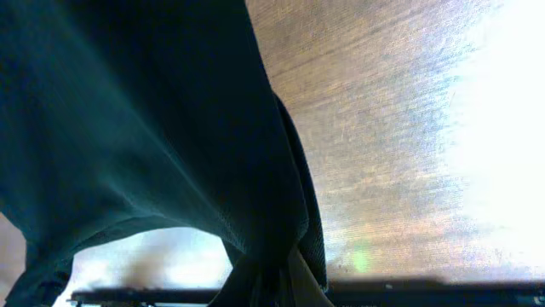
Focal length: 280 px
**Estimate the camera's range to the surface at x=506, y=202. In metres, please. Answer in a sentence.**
The camera sees the surface at x=506, y=202 at a depth of 0.191 metres.

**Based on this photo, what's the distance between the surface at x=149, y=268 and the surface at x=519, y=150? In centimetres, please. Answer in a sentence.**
The segment joining the surface at x=149, y=268 and the surface at x=519, y=150 has a length of 47.5 centimetres.

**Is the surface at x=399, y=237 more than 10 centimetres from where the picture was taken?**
yes

